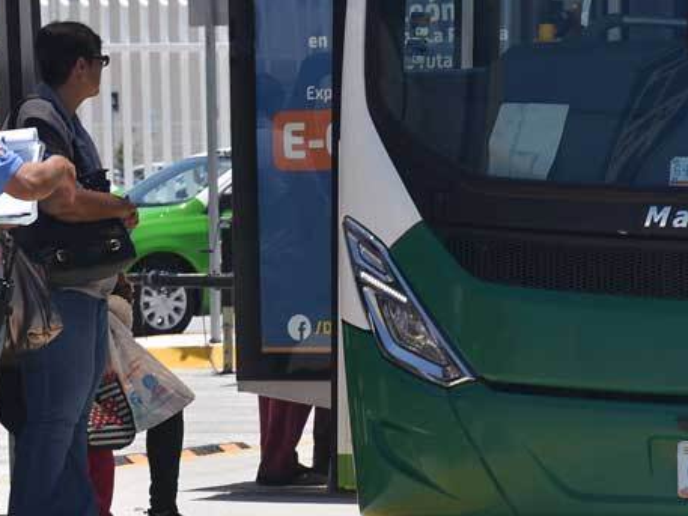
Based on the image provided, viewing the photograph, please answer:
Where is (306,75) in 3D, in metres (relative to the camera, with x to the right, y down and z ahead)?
(-0.16, -0.77, 22.80)

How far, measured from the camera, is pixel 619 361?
1457 centimetres

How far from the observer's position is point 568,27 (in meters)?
15.2

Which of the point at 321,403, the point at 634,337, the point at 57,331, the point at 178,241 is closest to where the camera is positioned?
the point at 634,337

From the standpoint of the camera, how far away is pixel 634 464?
47.8ft

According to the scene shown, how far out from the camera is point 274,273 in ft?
75.6

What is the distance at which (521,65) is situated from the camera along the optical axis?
15.3 m

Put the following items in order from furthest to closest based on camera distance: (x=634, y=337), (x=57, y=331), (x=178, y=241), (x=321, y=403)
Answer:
(x=178, y=241) > (x=321, y=403) > (x=57, y=331) > (x=634, y=337)

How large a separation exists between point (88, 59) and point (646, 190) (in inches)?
168

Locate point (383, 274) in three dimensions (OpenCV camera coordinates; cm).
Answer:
(11, 5, 1549)

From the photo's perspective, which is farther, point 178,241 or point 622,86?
point 178,241

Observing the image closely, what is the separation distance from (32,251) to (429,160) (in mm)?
2796

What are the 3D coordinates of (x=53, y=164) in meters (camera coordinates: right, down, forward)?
(-0.86, -0.28, 15.86)

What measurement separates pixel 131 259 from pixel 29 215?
4.34ft

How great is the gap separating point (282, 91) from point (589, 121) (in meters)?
7.90

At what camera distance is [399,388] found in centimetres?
1536

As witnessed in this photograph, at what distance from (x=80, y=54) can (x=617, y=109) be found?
3945 mm

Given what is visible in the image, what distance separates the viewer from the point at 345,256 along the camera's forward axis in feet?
51.9

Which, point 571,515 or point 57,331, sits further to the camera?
point 57,331

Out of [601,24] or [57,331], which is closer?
[601,24]

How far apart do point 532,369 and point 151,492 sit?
5986mm

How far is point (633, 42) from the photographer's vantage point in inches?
590

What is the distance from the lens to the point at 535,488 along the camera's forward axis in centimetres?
1484
